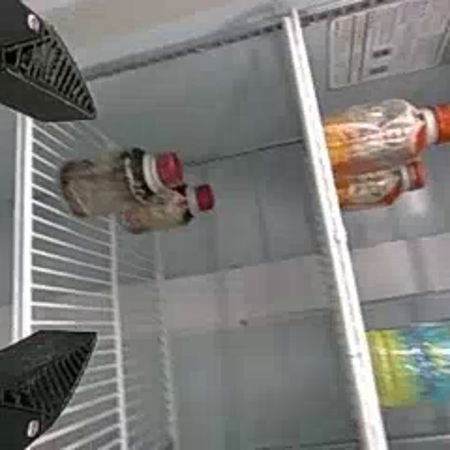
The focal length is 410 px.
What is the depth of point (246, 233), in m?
0.697
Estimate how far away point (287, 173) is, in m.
0.700
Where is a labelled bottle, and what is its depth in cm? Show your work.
Location: (379, 135)
Edges: (386, 102), (398, 165)
Apparent size = √((398 - 386)² + (165 - 102)²) = 64 px
True size ≈ 6.1 cm
Depth = focal length · true size / apparent size = 410 · 6.1 / 64 = 39.1 cm
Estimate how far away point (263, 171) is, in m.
0.708
